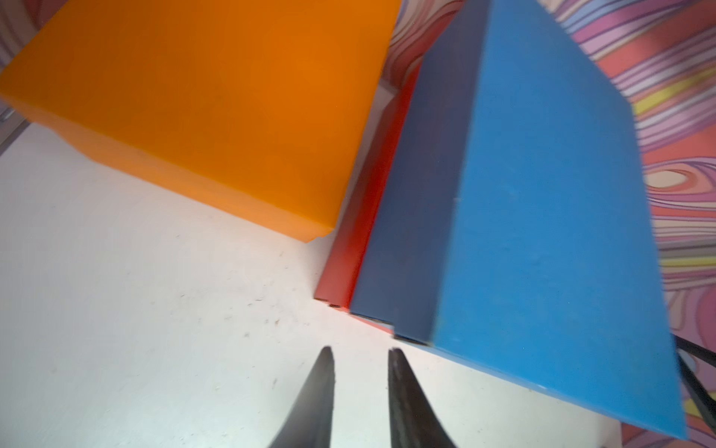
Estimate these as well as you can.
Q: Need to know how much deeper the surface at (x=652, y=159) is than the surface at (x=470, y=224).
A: 31.8 centimeters
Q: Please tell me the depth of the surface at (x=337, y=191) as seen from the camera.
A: 25.2 centimeters
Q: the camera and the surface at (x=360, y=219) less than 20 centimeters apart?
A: no
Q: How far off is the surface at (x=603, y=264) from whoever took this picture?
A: 20.4 centimeters
